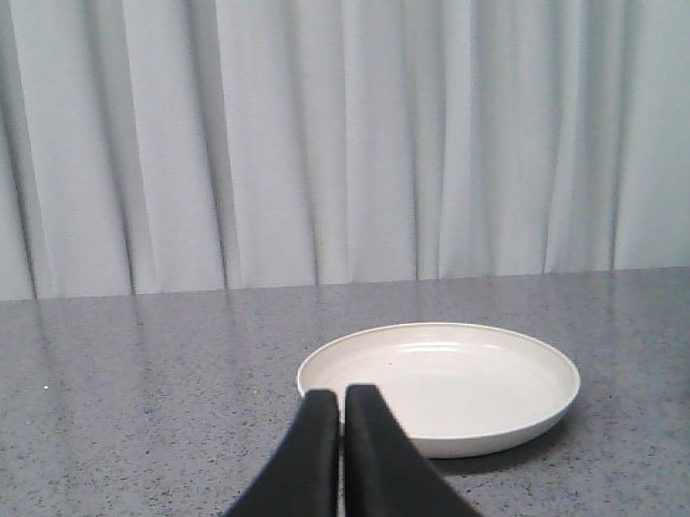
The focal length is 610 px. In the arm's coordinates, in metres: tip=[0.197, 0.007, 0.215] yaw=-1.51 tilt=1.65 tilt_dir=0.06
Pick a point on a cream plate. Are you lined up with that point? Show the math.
Cream plate: at (441, 385)
Where the gripper would land if lowered vertically: below the image
Offset right in the image ≈ 0.074 m
Offset up in the image ≈ 0.308 m
Image right, in the arm's axes = (cos(yaw), sin(yaw)) = (cos(-1.51), sin(-1.51)) = (0.061, -0.998)
Image up, in the arm's axes = (-sin(yaw), cos(yaw)) = (0.998, 0.061)
Move = offset right × image right + offset up × image up = 0.074 × (0.061, -0.998) + 0.308 × (0.998, 0.061) = (0.312, -0.055) m
Goal = tip + move = (0.197, 0.007) + (0.312, -0.055) = (0.509, -0.048) m
Length of the move = √(0.312² + (-0.055)²) = 0.317 m
Lined up (within 0.02 m)? 0.317 ≥ 0.02, so no
